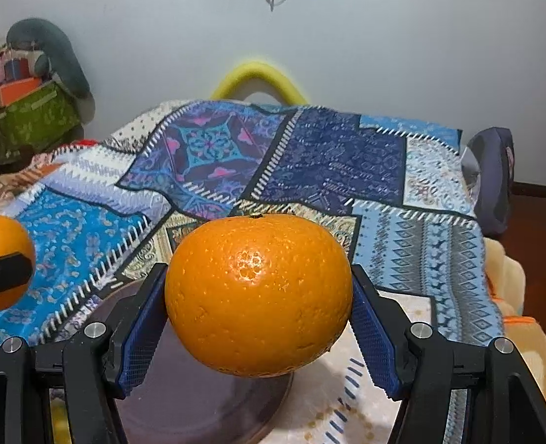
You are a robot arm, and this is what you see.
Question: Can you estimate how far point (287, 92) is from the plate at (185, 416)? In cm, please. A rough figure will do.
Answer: ~119 cm

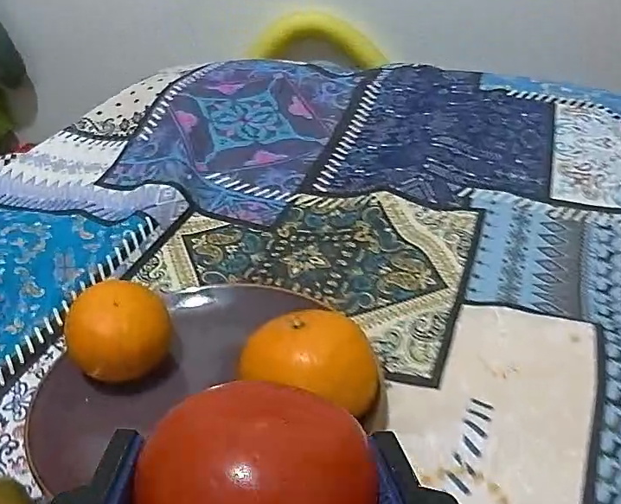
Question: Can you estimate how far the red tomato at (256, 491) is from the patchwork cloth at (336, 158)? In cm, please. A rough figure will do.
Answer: ~44 cm

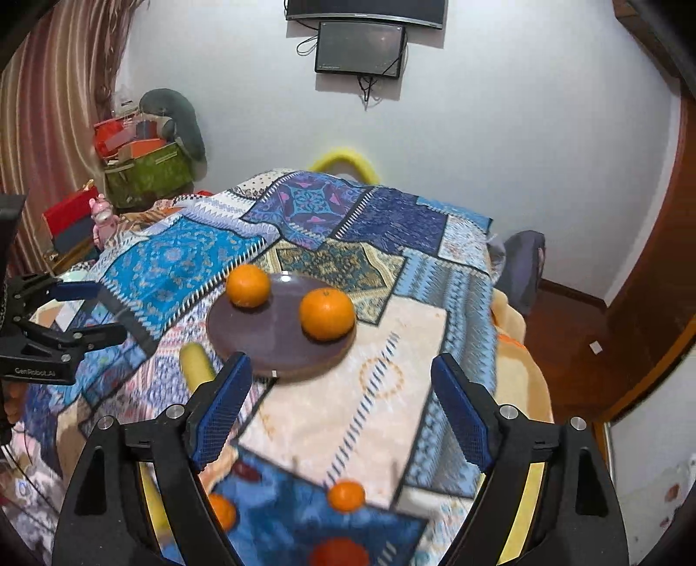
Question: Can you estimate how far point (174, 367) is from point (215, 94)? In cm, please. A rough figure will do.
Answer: ~156 cm

